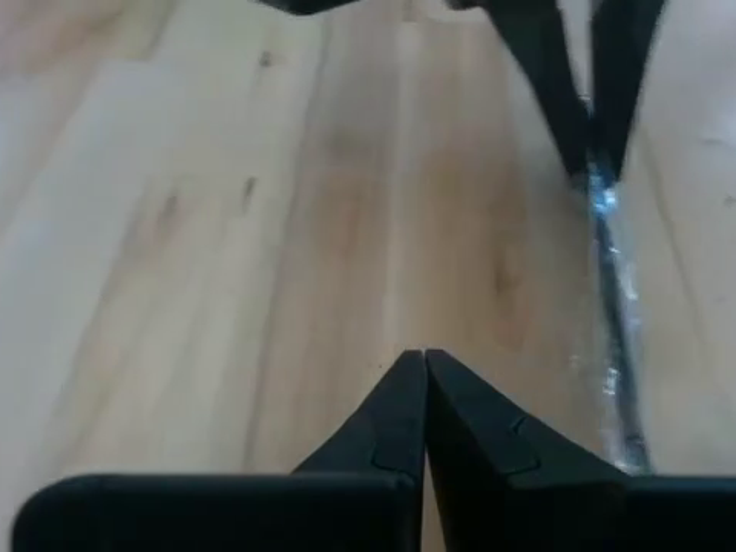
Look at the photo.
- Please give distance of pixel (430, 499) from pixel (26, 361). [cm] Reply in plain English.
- Best guess: 11.9 centimeters.
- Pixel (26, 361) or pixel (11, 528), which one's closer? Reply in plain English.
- I'd say pixel (11, 528).
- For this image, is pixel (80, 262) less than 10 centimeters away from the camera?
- No.
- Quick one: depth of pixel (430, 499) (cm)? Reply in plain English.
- Depth: 11.6 centimeters.
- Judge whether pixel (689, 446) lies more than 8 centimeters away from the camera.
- Yes.
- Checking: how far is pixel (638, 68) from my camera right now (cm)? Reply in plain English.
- About 13.0 centimeters.
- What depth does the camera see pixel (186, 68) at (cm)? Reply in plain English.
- I'd say 21.9 centimeters.
